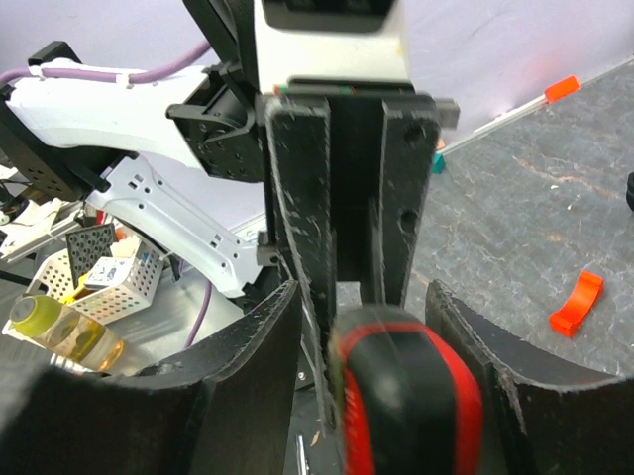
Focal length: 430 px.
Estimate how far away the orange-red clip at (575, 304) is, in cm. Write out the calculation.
Physical span ≈ 8.0 cm
Edge pixels: (557, 331), (596, 275)
Apparent span = √((596 − 557)² + (331 − 275)²) = 68 px
Depth = focal length × physical span / apparent span = 430 × 8.0 / 68 = 50.6 cm
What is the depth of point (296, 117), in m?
0.143
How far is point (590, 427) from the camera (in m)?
0.045
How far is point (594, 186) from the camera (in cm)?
60.1
